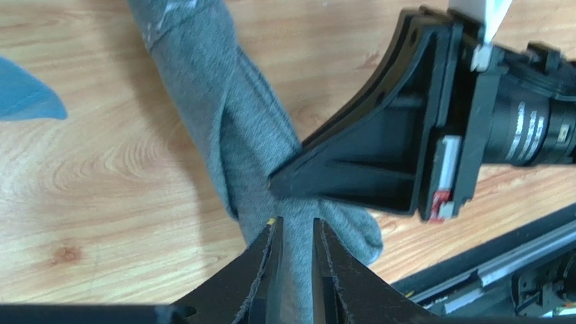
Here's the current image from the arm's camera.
the point at x=300, y=229 / the point at x=339, y=221 distance (inches): 1.0
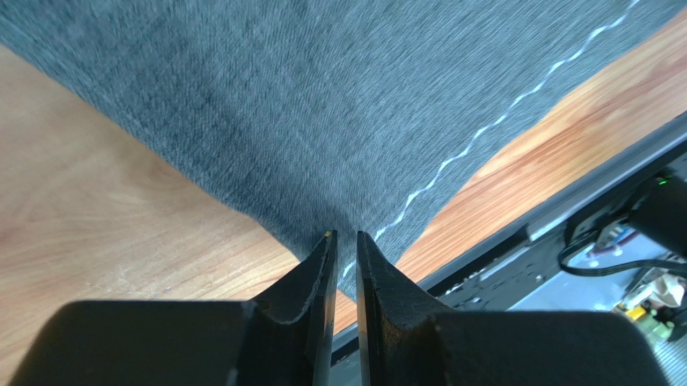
the point at x=648, y=28 / the point at x=363, y=194 distance (inches): 7.3
